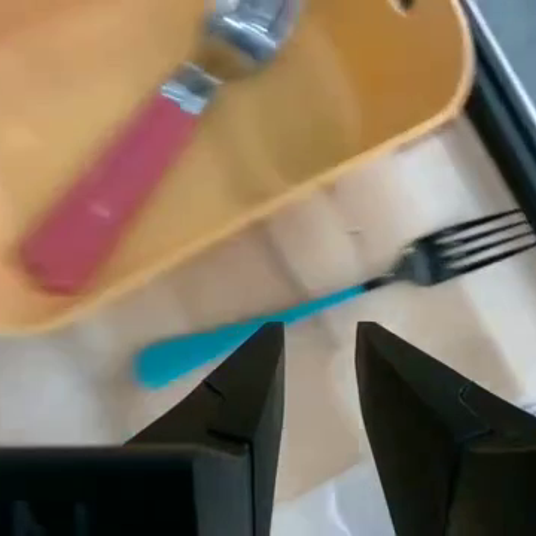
Input: Along the gripper's forward direction, how far do the fingertips have left to the teal fork seen at (305, 310)?
[a] 2.4 centimetres
[b] 1.1 centimetres
[c] 5.2 centimetres
[d] 11.2 centimetres
Output: d
Input: Give me the side offset to the teal fork seen at (305, 310), measured from the fingertips.
Output: Left 0.1 centimetres
